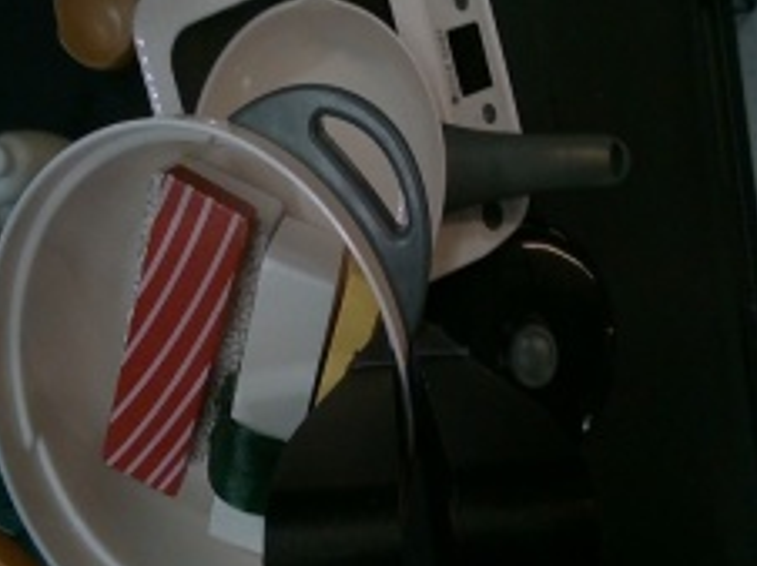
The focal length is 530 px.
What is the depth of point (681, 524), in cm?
32.3
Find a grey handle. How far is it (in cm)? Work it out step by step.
Location: (547, 162)
Opposite edges: (447, 164), (628, 164)
Size in pixels = 628 - 447 = 181 px
Actual size ~ 8.9 cm
Depth = focal length * actual size / size in pixels = 530 * 8.9 / 181 = 26.1 cm
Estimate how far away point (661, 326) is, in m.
0.318
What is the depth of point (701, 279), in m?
0.318
